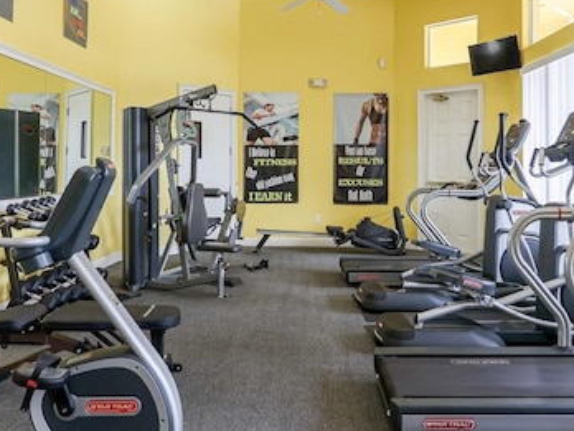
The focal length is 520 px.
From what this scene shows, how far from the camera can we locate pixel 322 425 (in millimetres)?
2397

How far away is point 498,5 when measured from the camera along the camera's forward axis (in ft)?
21.8

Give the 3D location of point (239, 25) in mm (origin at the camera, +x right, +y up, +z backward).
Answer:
(-707, 2878, -7913)

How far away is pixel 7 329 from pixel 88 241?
1178 millimetres

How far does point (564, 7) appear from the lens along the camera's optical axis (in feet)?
17.9

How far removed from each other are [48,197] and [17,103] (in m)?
0.82

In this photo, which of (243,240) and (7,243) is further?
(243,240)

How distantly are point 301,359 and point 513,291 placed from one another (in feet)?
6.75

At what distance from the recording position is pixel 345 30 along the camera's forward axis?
791cm

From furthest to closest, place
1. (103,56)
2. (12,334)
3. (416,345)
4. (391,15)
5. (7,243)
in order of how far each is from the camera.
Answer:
(391,15)
(103,56)
(416,345)
(12,334)
(7,243)

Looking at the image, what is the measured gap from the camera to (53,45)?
4811mm

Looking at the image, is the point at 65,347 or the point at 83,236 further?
the point at 65,347

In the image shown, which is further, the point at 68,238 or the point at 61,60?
the point at 61,60

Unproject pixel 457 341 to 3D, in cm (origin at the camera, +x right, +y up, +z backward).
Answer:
(104, -76, -315)

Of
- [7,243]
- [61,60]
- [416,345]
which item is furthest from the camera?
[61,60]

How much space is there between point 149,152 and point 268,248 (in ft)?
10.1

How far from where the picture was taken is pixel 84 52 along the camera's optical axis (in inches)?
216

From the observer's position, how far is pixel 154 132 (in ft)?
17.4

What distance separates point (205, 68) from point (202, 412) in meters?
5.92

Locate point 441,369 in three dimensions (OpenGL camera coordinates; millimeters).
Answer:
(750, -744, -2509)

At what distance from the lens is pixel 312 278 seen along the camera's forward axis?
228 inches

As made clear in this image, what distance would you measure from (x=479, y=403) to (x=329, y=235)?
17.9ft

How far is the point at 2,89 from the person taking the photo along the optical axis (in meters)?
4.04
